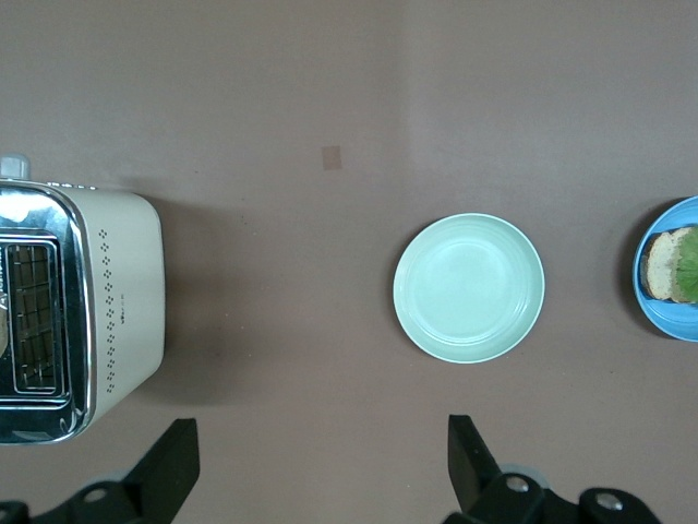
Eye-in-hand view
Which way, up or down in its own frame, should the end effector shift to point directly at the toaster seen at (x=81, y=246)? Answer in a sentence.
The gripper should go up.
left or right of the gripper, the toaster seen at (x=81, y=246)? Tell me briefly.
Left, that's it.
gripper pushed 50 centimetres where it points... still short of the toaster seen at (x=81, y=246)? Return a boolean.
false
